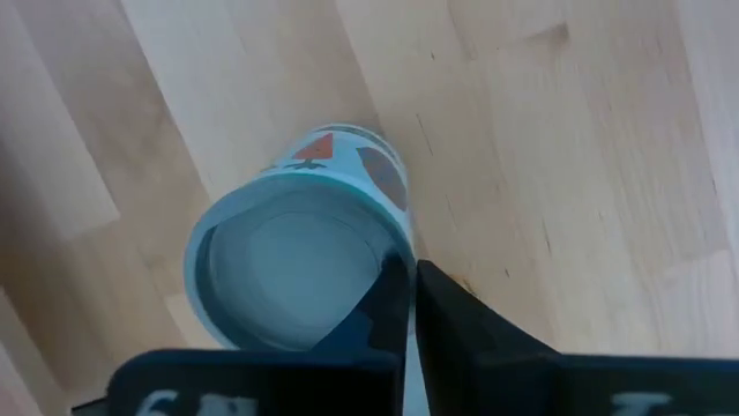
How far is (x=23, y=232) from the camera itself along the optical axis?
19.4cm

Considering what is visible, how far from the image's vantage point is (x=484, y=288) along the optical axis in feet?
0.632

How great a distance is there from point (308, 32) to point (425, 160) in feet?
0.264

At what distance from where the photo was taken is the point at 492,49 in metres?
0.171

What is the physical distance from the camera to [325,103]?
178mm

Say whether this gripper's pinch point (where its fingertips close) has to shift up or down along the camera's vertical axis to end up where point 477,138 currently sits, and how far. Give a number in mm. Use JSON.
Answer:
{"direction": "up", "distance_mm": 54}

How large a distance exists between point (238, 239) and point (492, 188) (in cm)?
12.3

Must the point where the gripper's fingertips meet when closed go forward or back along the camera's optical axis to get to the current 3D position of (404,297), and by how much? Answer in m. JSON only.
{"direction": "back", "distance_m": 0.029}

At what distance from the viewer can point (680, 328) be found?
7.62 inches

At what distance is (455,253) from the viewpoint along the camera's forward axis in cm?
19.0

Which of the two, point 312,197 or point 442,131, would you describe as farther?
point 442,131

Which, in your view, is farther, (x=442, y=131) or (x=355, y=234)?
(x=442, y=131)

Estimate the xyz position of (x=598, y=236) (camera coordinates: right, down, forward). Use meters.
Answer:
(0.113, 0.012, 0.186)

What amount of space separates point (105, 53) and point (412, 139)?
15.3cm

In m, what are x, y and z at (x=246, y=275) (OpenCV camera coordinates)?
(-0.040, 0.020, 0.117)

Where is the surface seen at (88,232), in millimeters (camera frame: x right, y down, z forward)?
(-149, 11, 193)

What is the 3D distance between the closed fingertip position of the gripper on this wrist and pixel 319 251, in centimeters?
2.8

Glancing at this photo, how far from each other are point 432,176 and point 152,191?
0.141m

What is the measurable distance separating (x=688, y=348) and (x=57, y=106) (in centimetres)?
34.6

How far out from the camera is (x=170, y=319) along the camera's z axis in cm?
20.2

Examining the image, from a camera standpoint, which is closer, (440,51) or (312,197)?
(312,197)

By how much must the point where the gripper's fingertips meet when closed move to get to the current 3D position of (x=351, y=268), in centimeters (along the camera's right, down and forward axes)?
(-1.7, -0.2, 0.5)

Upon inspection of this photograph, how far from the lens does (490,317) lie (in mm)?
71

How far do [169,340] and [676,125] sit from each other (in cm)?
28.0

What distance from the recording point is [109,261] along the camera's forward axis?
0.196 m
